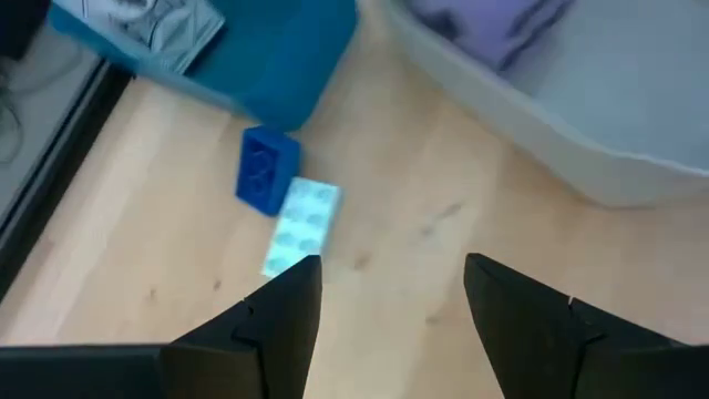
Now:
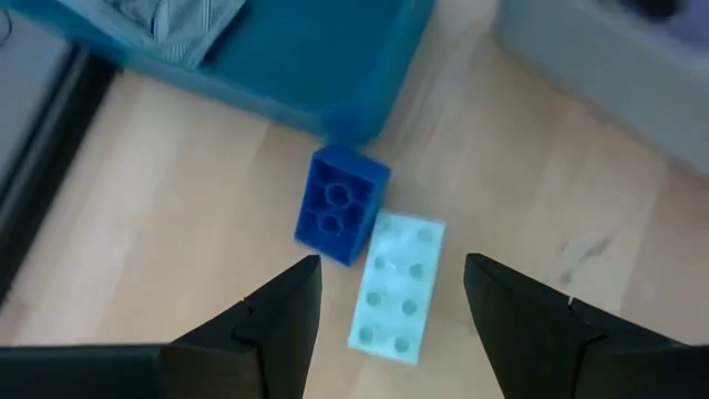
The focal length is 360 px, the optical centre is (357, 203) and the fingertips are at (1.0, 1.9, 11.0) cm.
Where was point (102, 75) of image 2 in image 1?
[121, 80]
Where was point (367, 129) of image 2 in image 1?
[295, 118]
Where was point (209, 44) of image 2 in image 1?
[194, 56]
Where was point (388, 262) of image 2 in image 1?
[294, 212]
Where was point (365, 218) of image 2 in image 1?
[276, 179]
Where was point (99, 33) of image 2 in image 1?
[115, 49]
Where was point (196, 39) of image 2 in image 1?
[184, 52]
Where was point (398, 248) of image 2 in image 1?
[300, 203]
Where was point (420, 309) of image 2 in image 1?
[312, 246]
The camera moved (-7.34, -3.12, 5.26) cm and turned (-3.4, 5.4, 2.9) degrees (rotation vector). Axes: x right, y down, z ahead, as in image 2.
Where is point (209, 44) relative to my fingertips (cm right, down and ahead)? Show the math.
In image 1: (194, 56)
Lens distortion: small
Corrected for the turn = (194, 56) rotated by (3.4, -5.4, -2.9) degrees = (137, 32)
Shift in x = 137 - 209 = -72 px
Pixels from centre = 137 - 357 = -220 px
Depth = (focal length · move right - pixels from centre · move ahead) / shift = (360 · (-7.34) - (-220) · 5.26) / (-72) = (-2642.4 - (-1157.2)) / (-72) = -1485.2 / (-72) = 20.6 cm
Right of the camera = (x - centre x) · depth / focal length = (209 - 357) · 20.6 / 360 = -8.5 cm
Down from the camera = (y - centre y) · depth / focal length = (44 - 203) · 20.6 / 360 = -9.1 cm
Offset = (right, down, depth) - fingertips = (-8.5, -9.1, 20.6) - (1.0, 1.9, 11.0) = (-9.5, -11.0, 9.6) cm
Between the fingers? no
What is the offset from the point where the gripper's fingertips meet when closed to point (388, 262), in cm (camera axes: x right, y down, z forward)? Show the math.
In image 1: (294, 212)
Lens distortion: small
Corrected for the turn = (294, 212) rotated by (3.4, -5.4, -2.9) degrees = (258, 195)
Shift in x = 258 - 388 = -130 px
Pixels from centre = 258 - 357 = -99 px
Depth = (focal length · move right - pixels from centre · move ahead) / shift = (360 · (-7.34) - (-99) · 5.26) / (-130) = (-2642.4 - (-520.74)) / (-130) = -2121.66 / (-130) = 16.3 cm
Right of the camera = (x - centre x) · depth / focal length = (388 - 357) · 16.3 / 360 = 1.4 cm
Down from the camera = (y - centre y) · depth / focal length = (262 - 203) · 16.3 / 360 = 2.7 cm
Offset = (right, down, depth) - fingertips = (1.4, 2.7, 16.3) - (1.0, 1.9, 11.0) = (0.4, 0.8, 5.3) cm
Between the fingers? no
